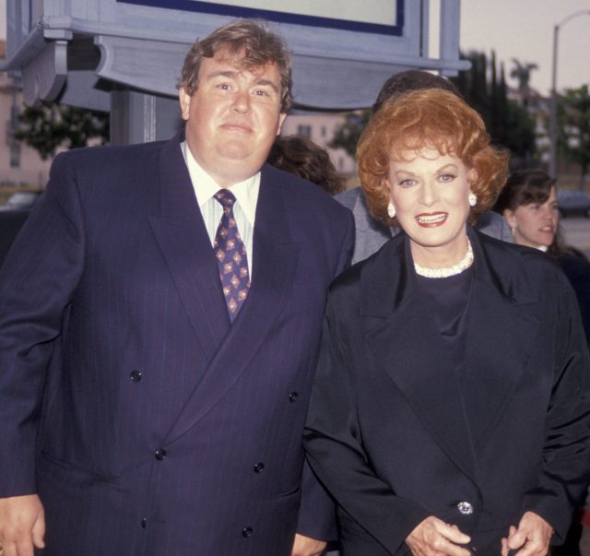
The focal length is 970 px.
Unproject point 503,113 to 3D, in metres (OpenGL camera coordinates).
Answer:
(12.29, 9.66, -56.94)

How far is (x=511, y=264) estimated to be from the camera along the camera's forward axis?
124 inches

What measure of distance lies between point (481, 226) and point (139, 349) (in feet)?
6.32

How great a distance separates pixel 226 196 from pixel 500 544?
1.38m

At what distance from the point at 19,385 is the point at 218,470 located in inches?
25.5

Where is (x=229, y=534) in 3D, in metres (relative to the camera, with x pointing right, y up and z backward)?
(-0.20, -0.79, -2.98)

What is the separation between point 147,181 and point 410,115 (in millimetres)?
865

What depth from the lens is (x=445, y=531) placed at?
285 centimetres

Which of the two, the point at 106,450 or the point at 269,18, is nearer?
the point at 106,450

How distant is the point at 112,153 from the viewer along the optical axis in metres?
3.14

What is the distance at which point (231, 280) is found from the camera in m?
3.02

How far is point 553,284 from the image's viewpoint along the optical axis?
10.2 ft

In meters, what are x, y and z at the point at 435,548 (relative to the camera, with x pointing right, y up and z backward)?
(0.41, -0.80, -2.85)

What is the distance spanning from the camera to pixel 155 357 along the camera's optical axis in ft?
9.39

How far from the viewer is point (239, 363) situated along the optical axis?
9.52ft

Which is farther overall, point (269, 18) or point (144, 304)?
point (269, 18)

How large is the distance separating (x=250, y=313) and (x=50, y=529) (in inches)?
37.4

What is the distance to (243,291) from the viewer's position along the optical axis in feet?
9.91

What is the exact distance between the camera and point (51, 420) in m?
3.08

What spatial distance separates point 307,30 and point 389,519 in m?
2.81
